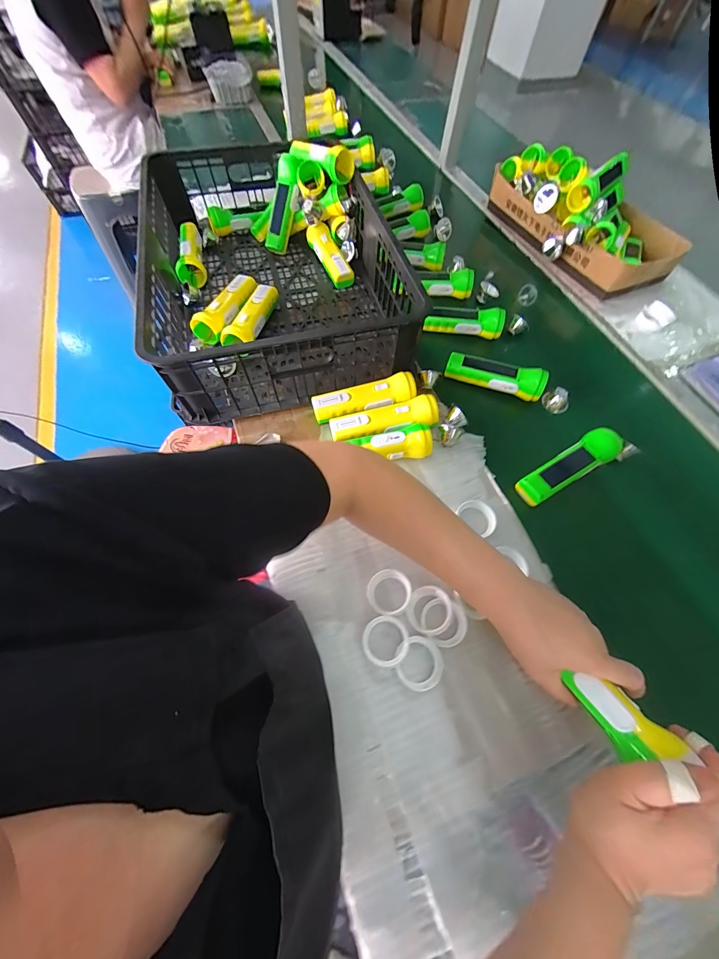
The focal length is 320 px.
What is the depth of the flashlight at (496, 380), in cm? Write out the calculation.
Edges: (448, 359), (546, 389)
Actual size ≈ 17.5 cm
Apparent size = √((546 - 448)² + (389 - 359)²) = 102 px
Depth = focal length × actual size / apparent size = 320 × 17.5 / 102 = 54.9 cm
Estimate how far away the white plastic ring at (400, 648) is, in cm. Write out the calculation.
Edges: (385, 614), (385, 668)
Actual size ≈ 6.3 cm
Apparent size = 668 - 614 = 54 px
Depth = focal length × actual size / apparent size = 320 × 6.3 / 54 = 37.3 cm
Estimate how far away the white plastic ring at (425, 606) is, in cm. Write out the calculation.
Edges: (429, 585), (429, 636)
Actual size ≈ 6.3 cm
Apparent size = 636 - 585 = 51 px
Depth = focal length × actual size / apparent size = 320 × 6.3 / 51 = 39.5 cm
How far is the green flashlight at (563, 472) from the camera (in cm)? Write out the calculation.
Edges: (518, 494), (619, 435)
Actual size ≈ 17.3 cm
Apparent size = √((619 - 518)² + (494 - 435)²) = 117 px
Depth = focal length × actual size / apparent size = 320 × 17.3 / 117 = 47.3 cm
